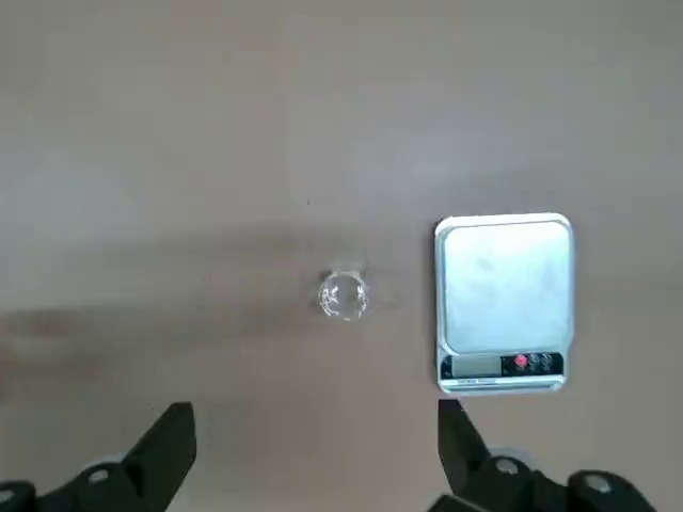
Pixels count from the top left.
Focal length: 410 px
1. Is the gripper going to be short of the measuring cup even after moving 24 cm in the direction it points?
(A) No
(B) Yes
(B) Yes
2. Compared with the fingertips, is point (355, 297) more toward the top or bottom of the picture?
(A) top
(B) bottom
(A) top
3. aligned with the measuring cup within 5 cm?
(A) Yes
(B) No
(A) Yes
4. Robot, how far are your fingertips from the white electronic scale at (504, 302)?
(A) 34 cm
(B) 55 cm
(A) 34 cm
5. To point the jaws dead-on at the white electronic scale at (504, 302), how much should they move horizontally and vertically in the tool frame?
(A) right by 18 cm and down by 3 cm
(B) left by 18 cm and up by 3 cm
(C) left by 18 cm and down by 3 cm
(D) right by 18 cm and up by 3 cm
(A) right by 18 cm and down by 3 cm
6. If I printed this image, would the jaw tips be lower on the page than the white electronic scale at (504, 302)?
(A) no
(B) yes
(B) yes
